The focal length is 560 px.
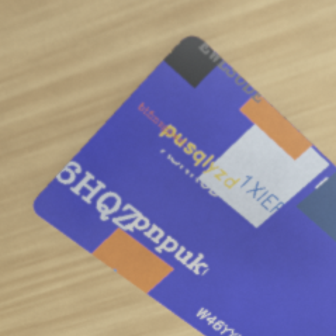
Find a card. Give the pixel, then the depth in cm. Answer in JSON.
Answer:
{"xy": [236, 221], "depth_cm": 12.7}

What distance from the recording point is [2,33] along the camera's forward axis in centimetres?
11.2

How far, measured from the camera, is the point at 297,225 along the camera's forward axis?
0.13 meters

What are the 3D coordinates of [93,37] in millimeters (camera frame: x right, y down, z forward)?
(-14, -26, 111)

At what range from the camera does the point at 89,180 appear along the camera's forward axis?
0.407 feet

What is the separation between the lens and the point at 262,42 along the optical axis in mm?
110

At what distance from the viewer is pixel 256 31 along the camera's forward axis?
0.11 meters

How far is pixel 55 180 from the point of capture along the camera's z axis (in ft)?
0.41

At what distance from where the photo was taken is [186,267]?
0.13 meters

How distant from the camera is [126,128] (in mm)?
118
